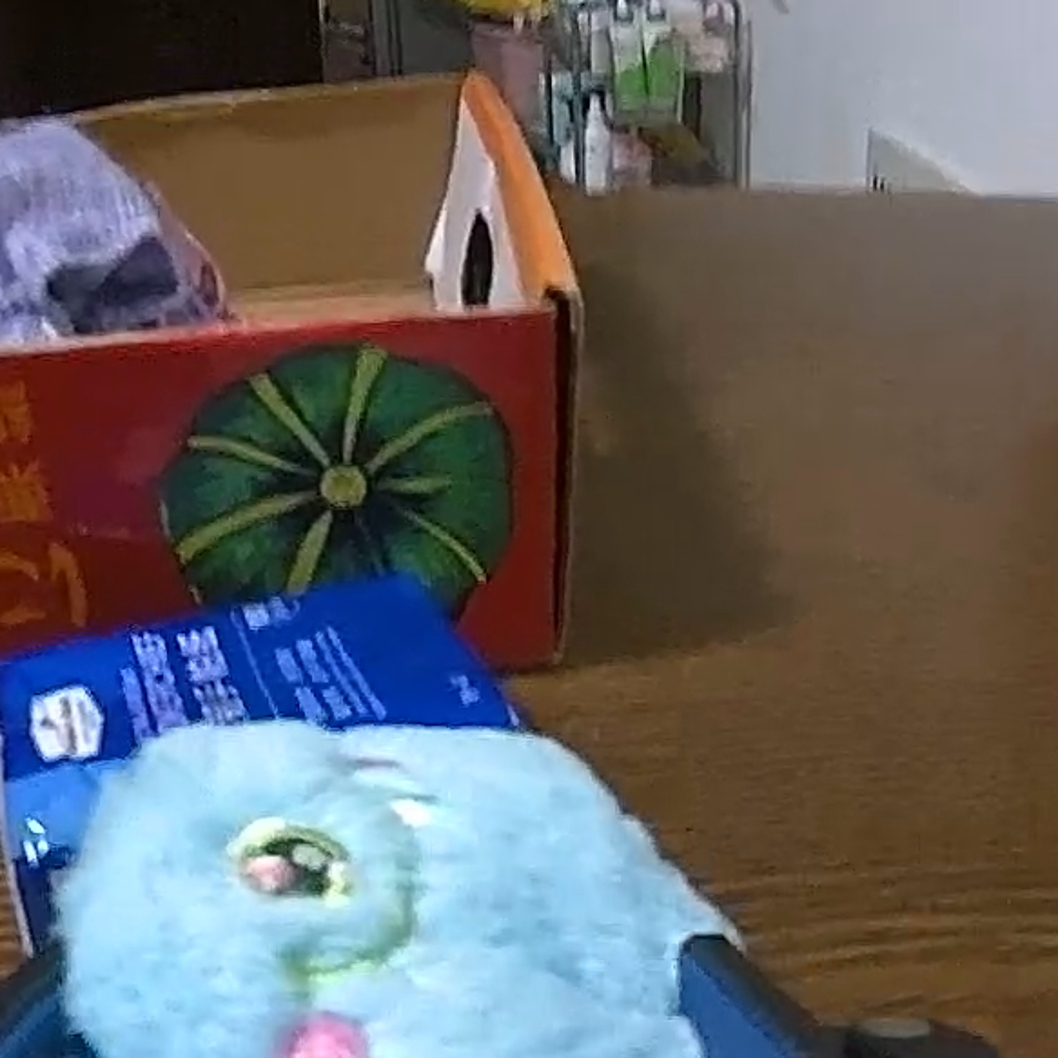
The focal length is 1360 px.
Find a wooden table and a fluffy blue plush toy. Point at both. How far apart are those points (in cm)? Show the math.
Wooden table: pixel (1026, 605), depth ~ 25.6 cm
Fluffy blue plush toy: pixel (391, 1004), depth ~ 12.2 cm
Difference across the image ~ 13.6 cm
Depth difference = 25.6 - 12.2 = 13.4 cm
Total distance = sqrt(difference across the image**2 + depth difference**2) = sqrt(13.6**2 + 13.4**2) = 19.1 cm
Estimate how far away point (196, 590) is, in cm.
23.4
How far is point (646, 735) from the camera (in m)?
0.230
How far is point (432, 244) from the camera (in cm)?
42.3
